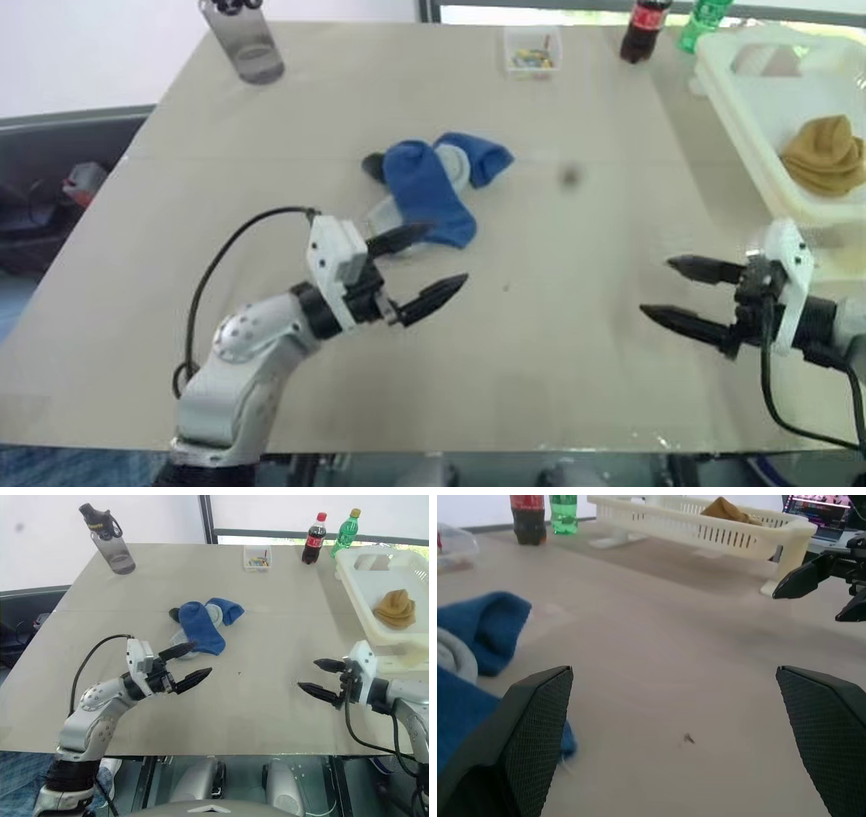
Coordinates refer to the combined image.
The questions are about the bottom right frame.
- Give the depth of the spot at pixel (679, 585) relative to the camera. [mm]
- 480 mm
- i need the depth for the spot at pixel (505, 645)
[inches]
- 10 in
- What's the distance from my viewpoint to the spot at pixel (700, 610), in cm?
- 40 cm
